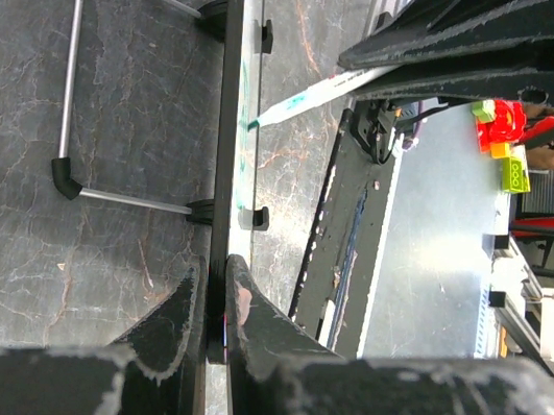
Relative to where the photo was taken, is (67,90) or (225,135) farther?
(67,90)

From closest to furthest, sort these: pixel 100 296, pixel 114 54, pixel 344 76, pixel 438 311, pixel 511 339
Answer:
pixel 344 76, pixel 100 296, pixel 114 54, pixel 438 311, pixel 511 339

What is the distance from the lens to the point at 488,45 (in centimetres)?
19.8

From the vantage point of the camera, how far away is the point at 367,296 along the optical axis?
517 millimetres

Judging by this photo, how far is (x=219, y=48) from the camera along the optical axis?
0.369 meters

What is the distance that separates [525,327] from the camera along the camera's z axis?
915 millimetres

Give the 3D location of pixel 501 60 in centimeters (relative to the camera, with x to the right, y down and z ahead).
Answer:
(9.4, -6.2, 20.4)

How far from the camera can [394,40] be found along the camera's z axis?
21.5cm

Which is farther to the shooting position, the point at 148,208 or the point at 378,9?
the point at 378,9

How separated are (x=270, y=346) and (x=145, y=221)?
238mm

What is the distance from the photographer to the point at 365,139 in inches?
20.69

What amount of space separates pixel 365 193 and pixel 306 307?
16.5 centimetres

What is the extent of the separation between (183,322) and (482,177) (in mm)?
880

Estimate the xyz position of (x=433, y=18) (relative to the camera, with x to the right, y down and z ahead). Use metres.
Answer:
(0.071, -0.088, 0.219)

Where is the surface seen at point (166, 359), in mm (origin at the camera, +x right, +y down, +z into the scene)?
(-18, 24, 69)

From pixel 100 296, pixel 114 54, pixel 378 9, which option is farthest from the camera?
pixel 378 9

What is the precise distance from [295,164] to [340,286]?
0.138m

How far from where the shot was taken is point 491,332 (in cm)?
83.2

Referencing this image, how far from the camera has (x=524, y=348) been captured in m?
0.965

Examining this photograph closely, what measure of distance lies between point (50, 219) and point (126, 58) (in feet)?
0.402

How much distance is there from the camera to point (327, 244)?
1.525 ft

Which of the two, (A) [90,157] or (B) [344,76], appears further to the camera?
(A) [90,157]
